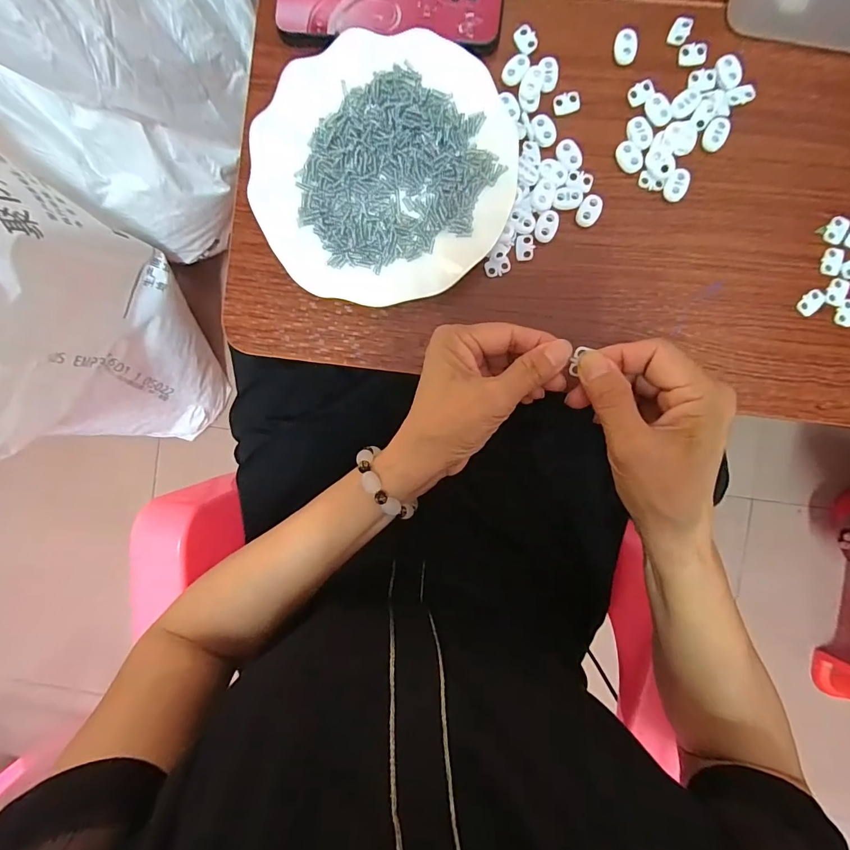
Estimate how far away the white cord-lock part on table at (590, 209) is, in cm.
30.8
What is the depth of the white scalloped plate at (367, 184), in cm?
30.2
